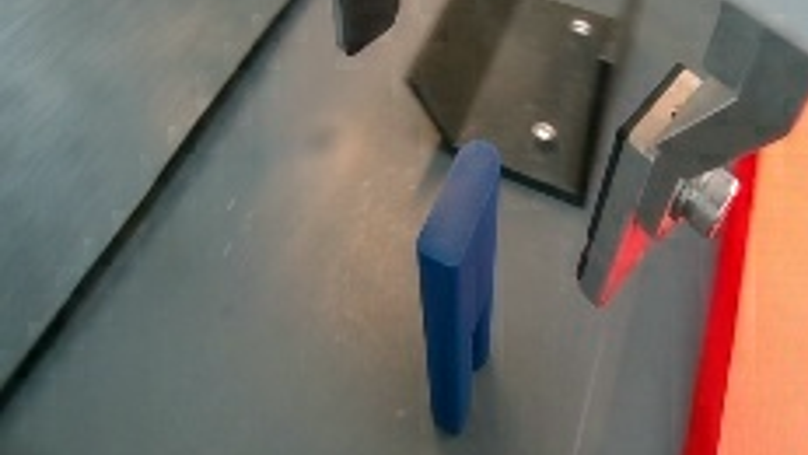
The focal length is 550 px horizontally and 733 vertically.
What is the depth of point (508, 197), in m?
0.302
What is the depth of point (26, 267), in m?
0.265
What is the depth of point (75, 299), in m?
0.281
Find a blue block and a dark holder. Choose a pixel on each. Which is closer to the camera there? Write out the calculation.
Blue block: at (459, 243), depth ~ 16.6 cm
Dark holder: at (519, 71), depth ~ 33.8 cm
Comparison: 16.6 < 33.8
Closer to the camera: blue block
